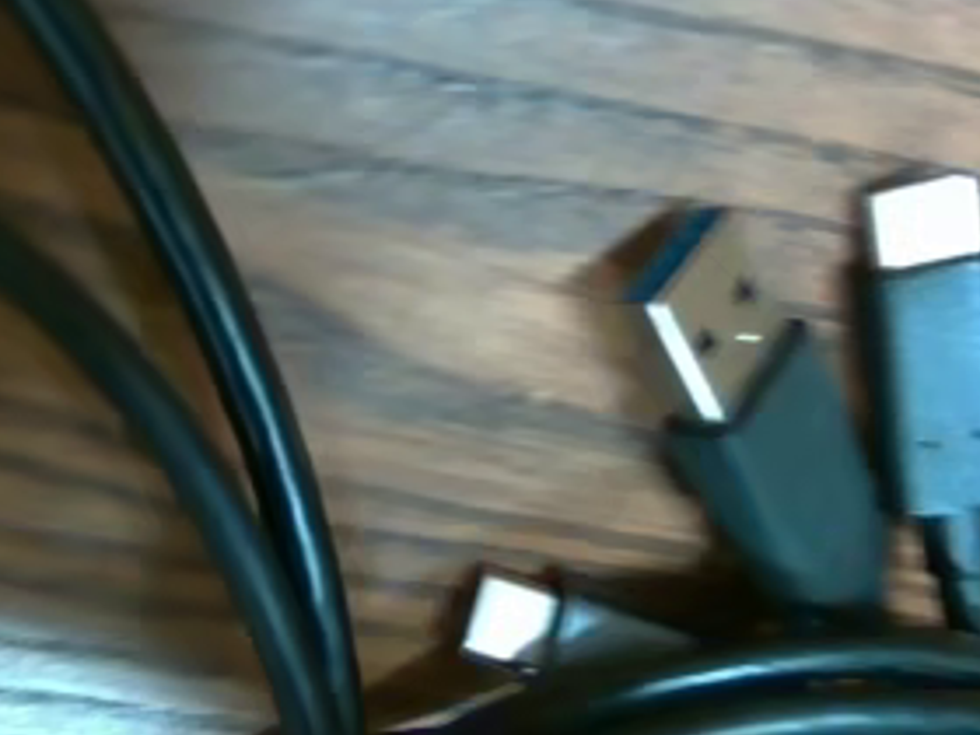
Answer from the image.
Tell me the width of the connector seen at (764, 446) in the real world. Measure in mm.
That'd be about 16 mm.

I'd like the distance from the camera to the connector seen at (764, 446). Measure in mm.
I'd say 98 mm.

